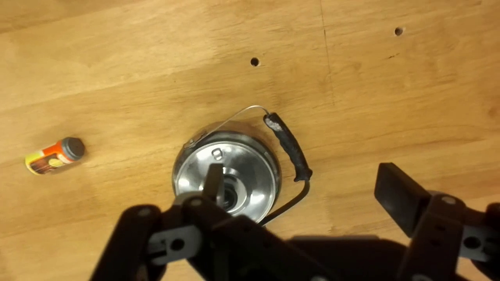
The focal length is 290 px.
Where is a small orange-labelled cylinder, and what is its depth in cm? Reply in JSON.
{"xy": [55, 155], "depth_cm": 31.5}
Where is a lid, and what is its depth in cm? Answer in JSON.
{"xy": [250, 168], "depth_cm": 26.9}
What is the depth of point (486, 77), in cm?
32.8
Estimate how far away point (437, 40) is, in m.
0.32
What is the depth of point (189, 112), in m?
0.33
